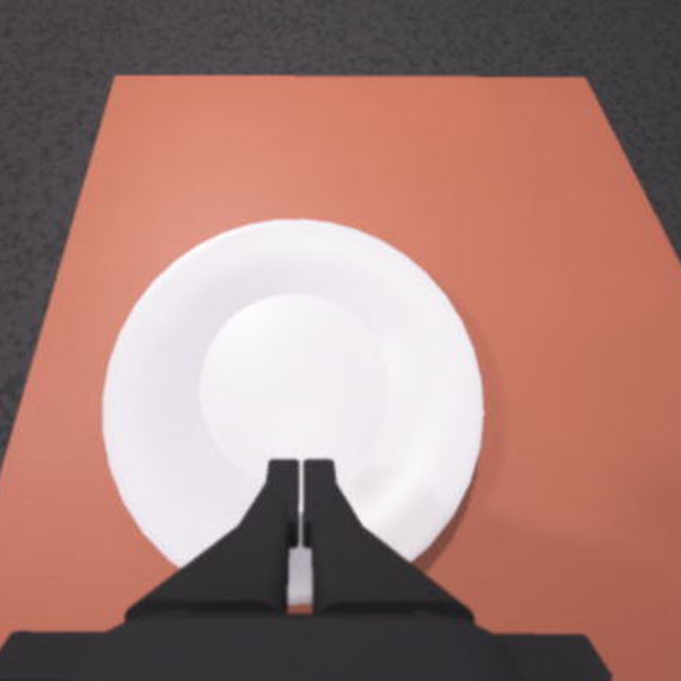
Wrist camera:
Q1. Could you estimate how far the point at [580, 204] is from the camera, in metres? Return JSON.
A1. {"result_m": 0.196}

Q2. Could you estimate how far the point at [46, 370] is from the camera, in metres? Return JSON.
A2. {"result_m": 0.134}

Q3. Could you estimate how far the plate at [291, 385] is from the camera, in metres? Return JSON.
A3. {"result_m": 0.142}

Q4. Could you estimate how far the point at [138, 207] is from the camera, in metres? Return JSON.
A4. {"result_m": 0.162}

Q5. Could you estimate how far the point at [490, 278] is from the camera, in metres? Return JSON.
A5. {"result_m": 0.174}

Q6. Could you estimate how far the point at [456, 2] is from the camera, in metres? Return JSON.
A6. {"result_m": 0.247}

